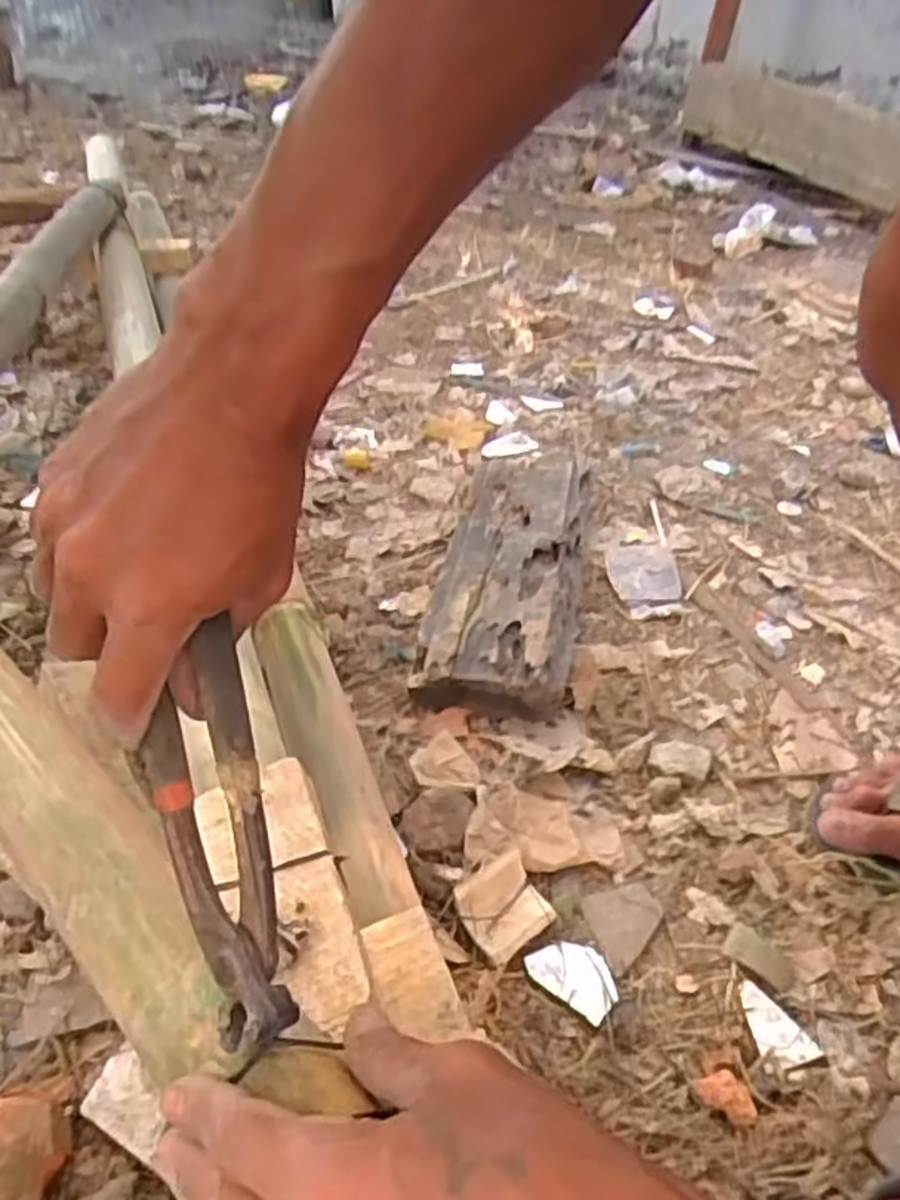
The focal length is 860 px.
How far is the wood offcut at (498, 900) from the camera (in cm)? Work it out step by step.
Opposite edges: (474, 870), (522, 950)
Real span ~ 6.2 cm
Span in the image = sqrt((522 - 474)**2 + (950 - 870)**2) = 93 px
Depth = focal length * real span / span in the image = 860 * 6.2 / 93 = 57.3 cm
